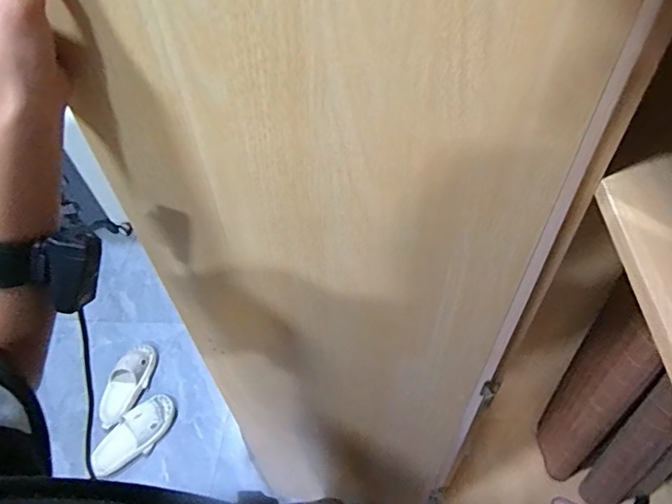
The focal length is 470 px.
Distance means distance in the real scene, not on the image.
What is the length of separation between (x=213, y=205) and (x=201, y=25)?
0.173 meters

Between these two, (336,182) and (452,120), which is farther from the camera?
(336,182)

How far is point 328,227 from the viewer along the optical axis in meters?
0.454

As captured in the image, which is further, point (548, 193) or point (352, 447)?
point (352, 447)

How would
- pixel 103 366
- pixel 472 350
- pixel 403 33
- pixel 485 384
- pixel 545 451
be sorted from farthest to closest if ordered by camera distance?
pixel 103 366, pixel 545 451, pixel 485 384, pixel 472 350, pixel 403 33

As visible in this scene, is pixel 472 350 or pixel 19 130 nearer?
pixel 19 130

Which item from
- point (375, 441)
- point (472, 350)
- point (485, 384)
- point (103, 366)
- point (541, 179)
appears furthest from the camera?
point (103, 366)

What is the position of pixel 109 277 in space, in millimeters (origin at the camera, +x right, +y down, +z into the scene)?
(-883, 98, 1854)

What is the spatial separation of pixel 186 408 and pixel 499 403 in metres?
0.966

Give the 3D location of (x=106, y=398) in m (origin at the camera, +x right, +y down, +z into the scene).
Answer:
(-0.749, 0.478, 1.549)

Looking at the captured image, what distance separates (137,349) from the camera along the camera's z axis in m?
1.636

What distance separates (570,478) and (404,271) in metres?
1.039

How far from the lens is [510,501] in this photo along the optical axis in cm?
118.6

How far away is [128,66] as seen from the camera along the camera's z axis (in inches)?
13.85

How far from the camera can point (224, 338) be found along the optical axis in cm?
66.5

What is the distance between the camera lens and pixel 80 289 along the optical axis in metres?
0.385

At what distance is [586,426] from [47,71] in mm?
1105

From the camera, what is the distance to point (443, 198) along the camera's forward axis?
0.403 meters

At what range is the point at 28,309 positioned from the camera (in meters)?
0.376

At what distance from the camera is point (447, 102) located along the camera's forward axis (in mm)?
336

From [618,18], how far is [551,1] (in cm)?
4.1

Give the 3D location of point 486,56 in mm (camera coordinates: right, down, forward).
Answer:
(97, -127, 307)

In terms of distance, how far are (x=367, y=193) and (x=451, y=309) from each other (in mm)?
192
